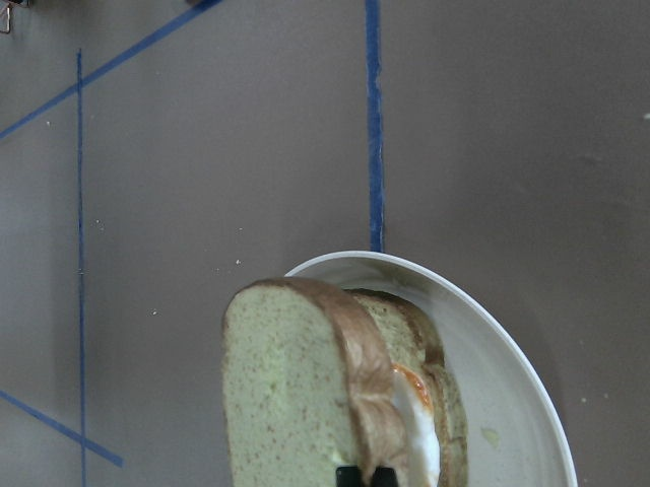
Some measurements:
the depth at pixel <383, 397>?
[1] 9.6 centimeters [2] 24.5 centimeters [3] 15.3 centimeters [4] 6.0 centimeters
[3] 15.3 centimeters
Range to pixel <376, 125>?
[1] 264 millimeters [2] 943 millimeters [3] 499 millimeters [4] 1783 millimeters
[1] 264 millimeters
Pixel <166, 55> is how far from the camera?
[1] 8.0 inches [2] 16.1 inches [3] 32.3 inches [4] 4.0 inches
[2] 16.1 inches
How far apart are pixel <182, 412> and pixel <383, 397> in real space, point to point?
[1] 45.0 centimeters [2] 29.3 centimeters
[2] 29.3 centimeters
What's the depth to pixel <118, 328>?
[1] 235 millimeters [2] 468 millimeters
[2] 468 millimeters
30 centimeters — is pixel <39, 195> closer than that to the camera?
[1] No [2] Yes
[1] No
